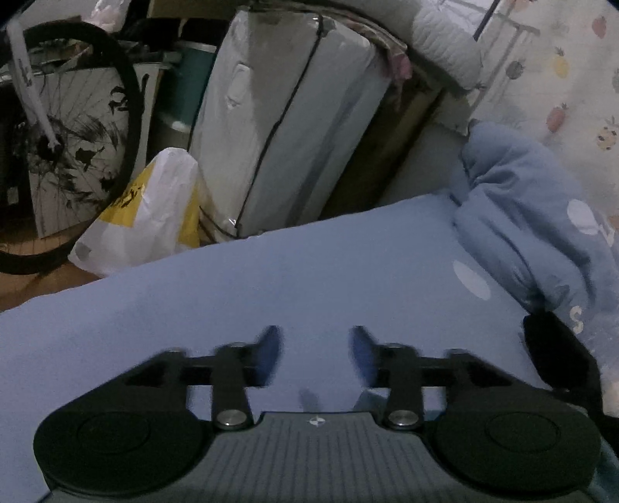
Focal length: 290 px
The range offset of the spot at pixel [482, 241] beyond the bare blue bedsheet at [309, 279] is 9 in.
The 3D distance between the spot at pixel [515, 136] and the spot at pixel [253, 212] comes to 27 in.
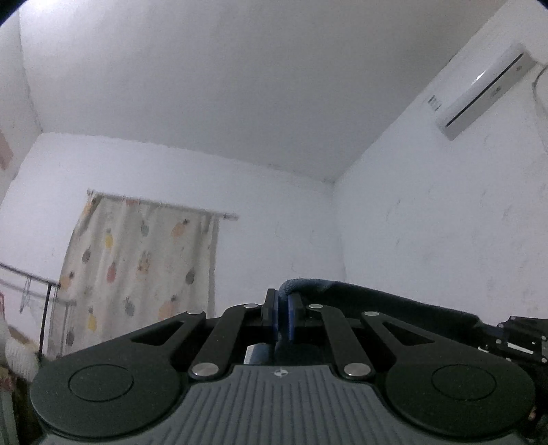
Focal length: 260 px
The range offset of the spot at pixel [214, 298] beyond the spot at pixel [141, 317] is 9 in.
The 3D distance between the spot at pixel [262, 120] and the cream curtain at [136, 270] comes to 53 in.
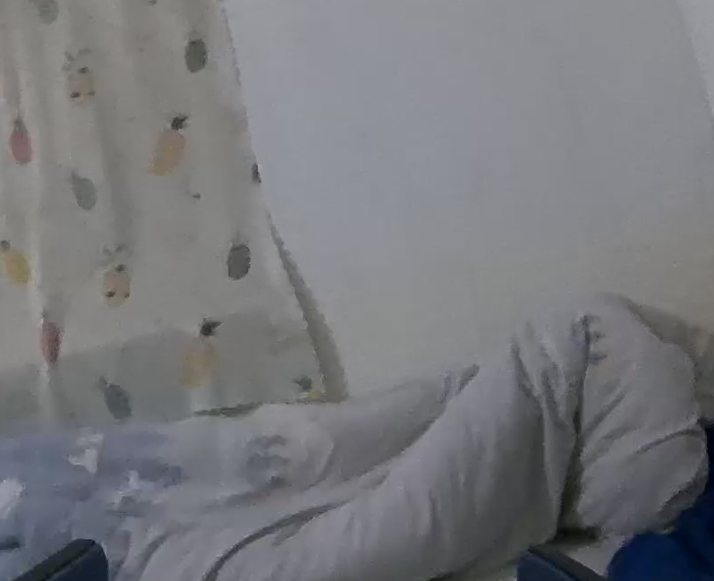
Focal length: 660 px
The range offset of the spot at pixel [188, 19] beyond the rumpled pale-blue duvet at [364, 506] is 23 in.
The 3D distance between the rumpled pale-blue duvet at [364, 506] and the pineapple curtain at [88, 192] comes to 43 in.
